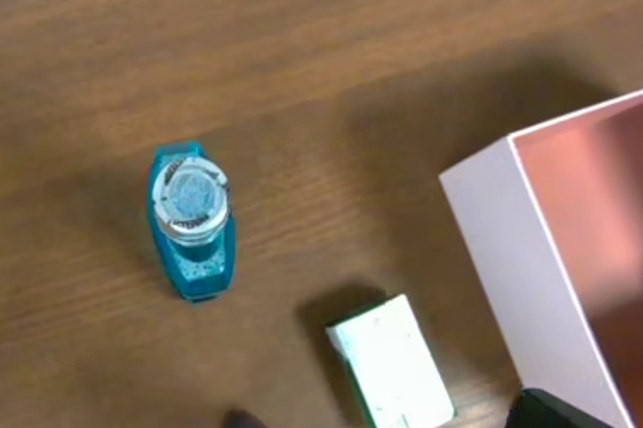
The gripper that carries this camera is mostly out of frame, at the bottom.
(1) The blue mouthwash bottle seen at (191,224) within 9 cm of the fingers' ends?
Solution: nope
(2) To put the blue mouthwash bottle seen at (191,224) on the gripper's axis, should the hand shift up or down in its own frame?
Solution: down
